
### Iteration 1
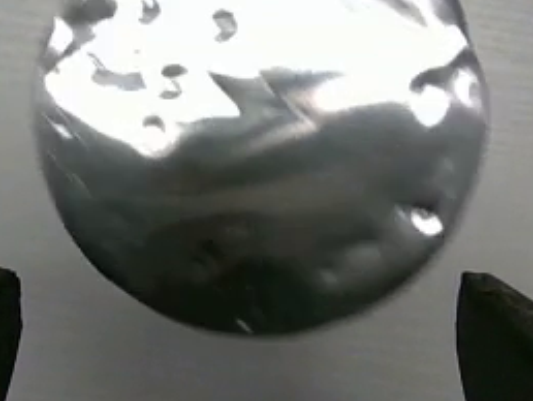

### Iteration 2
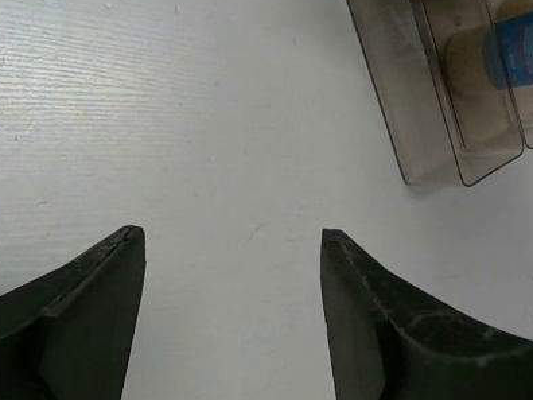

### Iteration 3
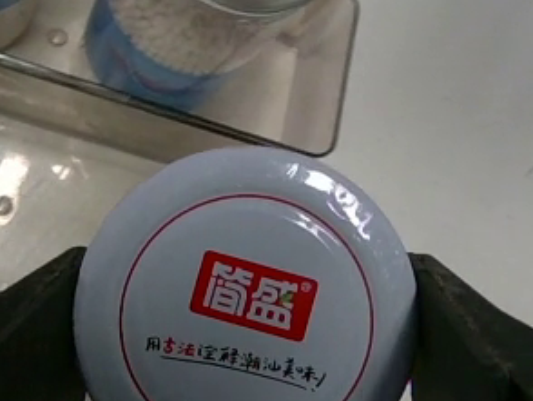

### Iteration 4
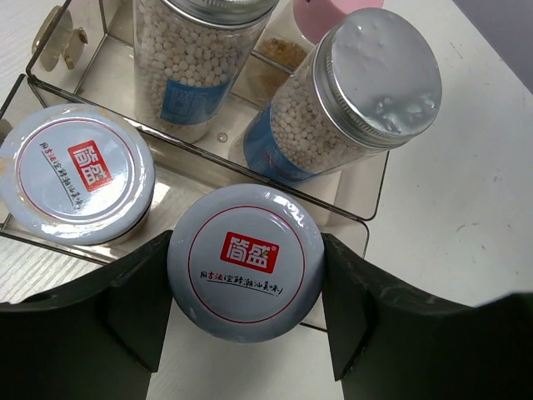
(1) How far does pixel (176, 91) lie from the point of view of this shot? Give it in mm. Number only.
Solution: 167
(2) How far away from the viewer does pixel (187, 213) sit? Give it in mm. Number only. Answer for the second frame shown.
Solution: 344
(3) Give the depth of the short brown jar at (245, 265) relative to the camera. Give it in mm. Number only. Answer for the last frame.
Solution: 119
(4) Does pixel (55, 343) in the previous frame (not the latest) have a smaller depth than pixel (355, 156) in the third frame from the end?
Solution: yes
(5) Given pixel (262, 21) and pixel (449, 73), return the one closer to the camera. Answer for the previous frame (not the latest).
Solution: pixel (262, 21)
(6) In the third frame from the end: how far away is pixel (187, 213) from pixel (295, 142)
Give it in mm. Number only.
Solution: 97
